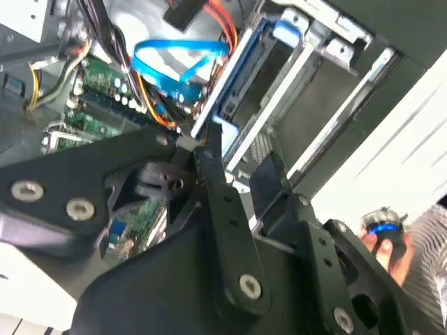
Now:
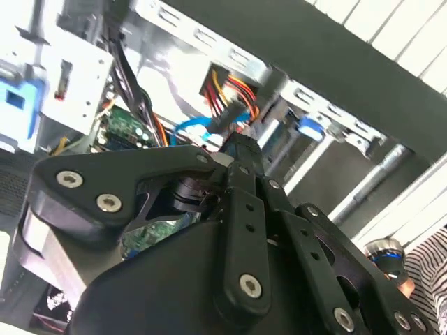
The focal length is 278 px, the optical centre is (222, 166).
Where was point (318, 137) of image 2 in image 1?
[295, 41]
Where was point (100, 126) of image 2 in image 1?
[77, 77]
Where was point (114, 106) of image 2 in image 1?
[90, 55]
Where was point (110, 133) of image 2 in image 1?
[87, 86]
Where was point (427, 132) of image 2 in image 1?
[418, 26]
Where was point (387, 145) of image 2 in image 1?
[373, 49]
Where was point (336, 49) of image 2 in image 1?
out of view
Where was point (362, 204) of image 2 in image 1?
[348, 124]
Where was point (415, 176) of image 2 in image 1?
[406, 86]
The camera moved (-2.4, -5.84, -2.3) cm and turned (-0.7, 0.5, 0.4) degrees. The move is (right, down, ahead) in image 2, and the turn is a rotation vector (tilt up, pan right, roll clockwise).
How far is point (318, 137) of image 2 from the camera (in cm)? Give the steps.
Match in image 1: (295, 41)
Lens distortion: small
Without the rotation = (295, 41) rotated by (0.7, -0.5, -0.4) degrees = (292, 37)
Disparity in y = 37 − 137 = -100 px
Pixels from centre = 37 − 166 = -129 px
Depth = (focal length × move down − pixels from centre × move ahead) ÷ disparity = (278 × (-5.84) − (-129) × (-2.3)) ÷ (-100) = (-1623.52 − 296.7) ÷ (-100) = -1920.22 ÷ (-100) = 19.2 cm
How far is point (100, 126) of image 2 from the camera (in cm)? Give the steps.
Match in image 1: (77, 77)
Lens distortion: small
Without the rotation = (77, 77) rotated by (0.7, -0.5, -0.4) degrees = (73, 74)
Disparity in y = 74 − 126 = -52 px
Pixels from centre = 74 − 166 = -92 px
Depth = (focal length × move down − pixels from centre × move ahead) ÷ disparity = (278 × (-5.84) − (-92) × (-2.3)) ÷ (-52) = (-1623.52 − 211.6) ÷ (-52) = -1835.12 ÷ (-52) = 35.3 cm
